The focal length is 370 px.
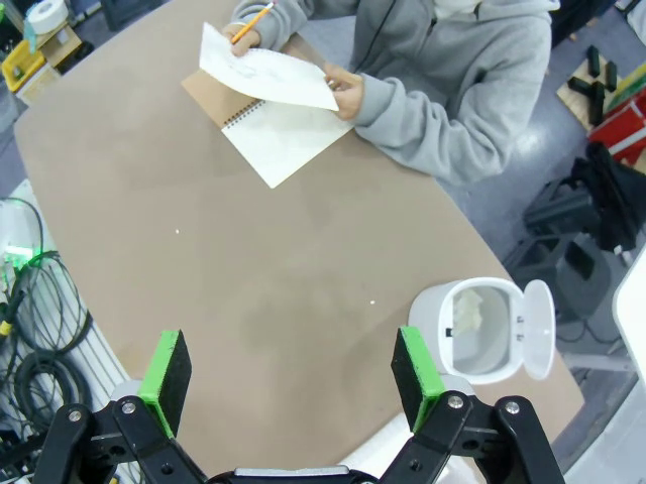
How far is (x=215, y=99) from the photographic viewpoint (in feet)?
1.944

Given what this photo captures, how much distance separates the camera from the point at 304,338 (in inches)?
21.20

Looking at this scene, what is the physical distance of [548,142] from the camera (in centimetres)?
162.7

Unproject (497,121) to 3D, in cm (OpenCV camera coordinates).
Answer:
(28.1, -20.8, 52.3)

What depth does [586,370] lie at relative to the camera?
56.61 inches

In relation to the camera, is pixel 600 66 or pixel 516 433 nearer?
pixel 516 433

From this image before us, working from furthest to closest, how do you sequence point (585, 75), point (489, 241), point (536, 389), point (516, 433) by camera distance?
1. point (585, 75)
2. point (489, 241)
3. point (536, 389)
4. point (516, 433)

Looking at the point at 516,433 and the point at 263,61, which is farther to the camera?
the point at 263,61

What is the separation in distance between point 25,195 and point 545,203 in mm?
1878

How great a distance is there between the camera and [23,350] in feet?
2.013

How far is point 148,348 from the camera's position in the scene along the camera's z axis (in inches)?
20.54

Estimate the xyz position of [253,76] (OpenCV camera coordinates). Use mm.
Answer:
(-96, -241, 464)

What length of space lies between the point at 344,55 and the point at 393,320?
146.9 centimetres

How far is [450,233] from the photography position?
1.890ft

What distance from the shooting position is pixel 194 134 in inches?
22.86

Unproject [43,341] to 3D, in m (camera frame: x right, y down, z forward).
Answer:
(-0.626, 0.205, 0.636)

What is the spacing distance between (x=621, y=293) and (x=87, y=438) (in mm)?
860

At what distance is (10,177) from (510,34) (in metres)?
2.169

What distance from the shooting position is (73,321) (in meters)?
0.651

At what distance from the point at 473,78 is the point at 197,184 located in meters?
0.496

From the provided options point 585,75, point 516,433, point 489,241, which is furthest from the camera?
point 585,75

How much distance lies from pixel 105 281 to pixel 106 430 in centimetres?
54.3

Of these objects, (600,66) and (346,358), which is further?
(600,66)
